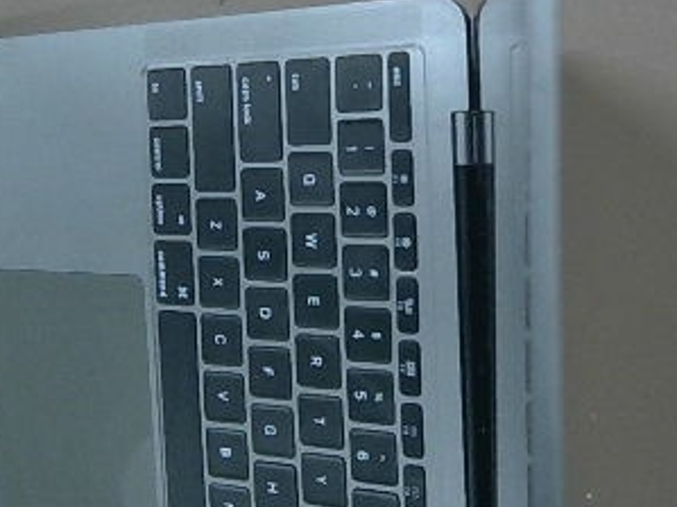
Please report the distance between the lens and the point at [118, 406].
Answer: Estimated at 368 millimeters.
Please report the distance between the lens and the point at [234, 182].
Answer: Estimated at 328 millimeters.
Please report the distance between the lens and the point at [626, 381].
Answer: Estimated at 313 millimeters.
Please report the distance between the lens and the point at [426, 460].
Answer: Estimated at 304 millimeters.
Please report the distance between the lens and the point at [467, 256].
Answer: Estimated at 274 millimeters.
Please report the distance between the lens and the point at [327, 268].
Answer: Estimated at 315 millimeters.
